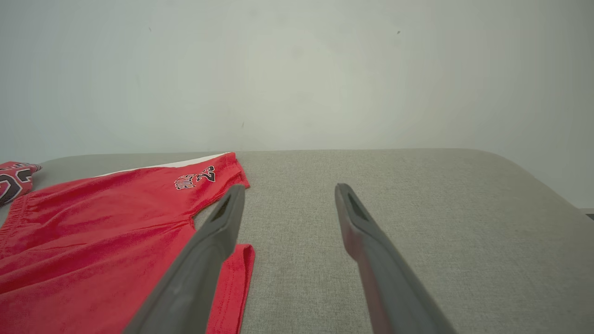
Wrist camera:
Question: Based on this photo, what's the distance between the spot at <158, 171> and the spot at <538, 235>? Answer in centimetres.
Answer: around 50.4 centimetres

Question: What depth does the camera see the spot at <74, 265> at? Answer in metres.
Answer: around 0.216 metres

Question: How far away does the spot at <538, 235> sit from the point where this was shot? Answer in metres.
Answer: around 0.234 metres

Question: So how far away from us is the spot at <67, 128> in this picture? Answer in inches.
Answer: around 26.5 inches

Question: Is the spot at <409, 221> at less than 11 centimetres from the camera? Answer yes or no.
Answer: no

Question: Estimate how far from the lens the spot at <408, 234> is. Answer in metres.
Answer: around 0.240 metres

